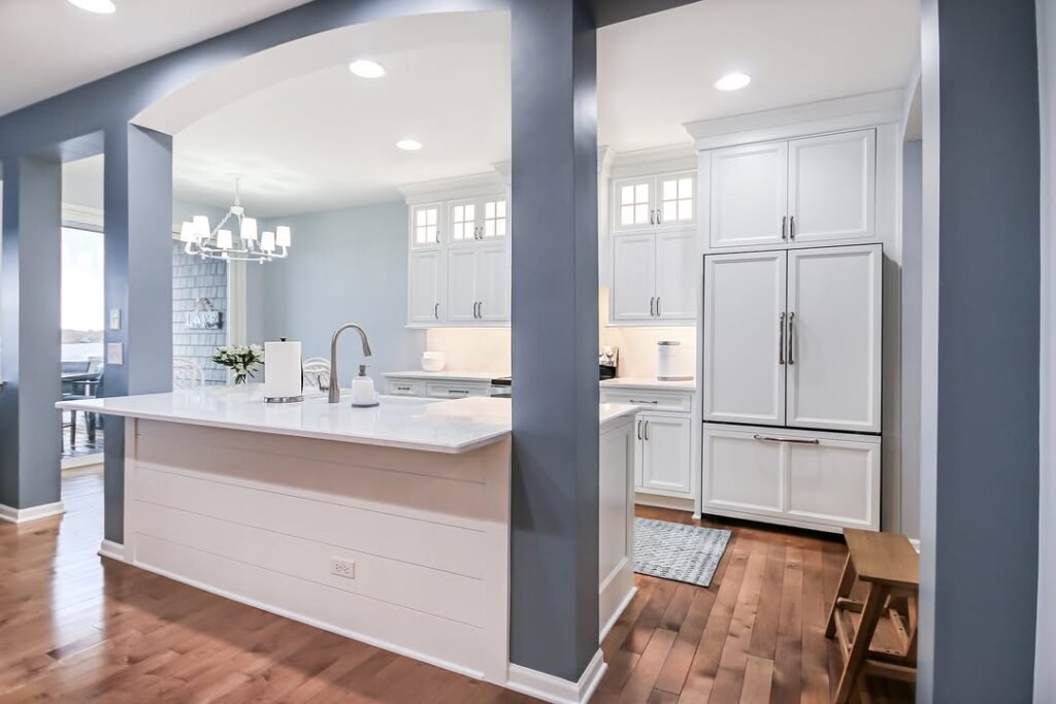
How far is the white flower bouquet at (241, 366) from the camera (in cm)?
330.3
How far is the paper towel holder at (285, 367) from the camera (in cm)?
272.9
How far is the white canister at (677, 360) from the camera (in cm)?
429.3
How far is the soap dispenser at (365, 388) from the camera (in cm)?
260.9
